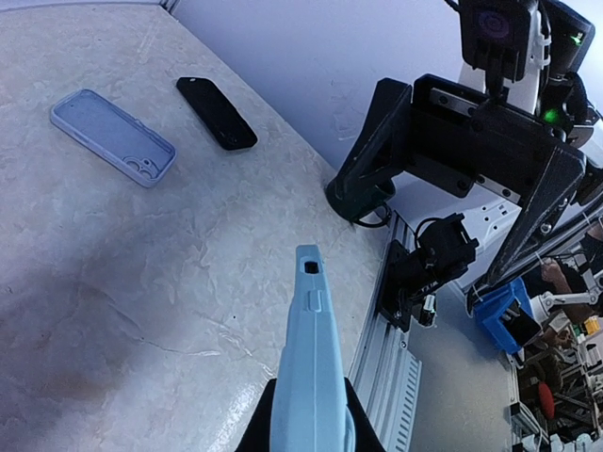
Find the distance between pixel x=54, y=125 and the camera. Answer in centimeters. The camera sees pixel x=54, y=125 at a depth of 27.3 cm.
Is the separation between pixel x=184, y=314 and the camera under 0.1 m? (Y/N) N
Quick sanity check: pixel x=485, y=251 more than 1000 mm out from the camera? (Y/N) N
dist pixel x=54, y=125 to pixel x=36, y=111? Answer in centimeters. The distance of pixel x=54, y=125 from pixel x=36, y=111 is about 3.0 cm.
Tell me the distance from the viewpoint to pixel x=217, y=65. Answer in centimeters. The distance from the camera to pixel x=217, y=65 is 57.7 cm.
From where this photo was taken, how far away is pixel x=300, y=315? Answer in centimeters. The camera is separated from pixel x=300, y=315 by 8.8 cm.
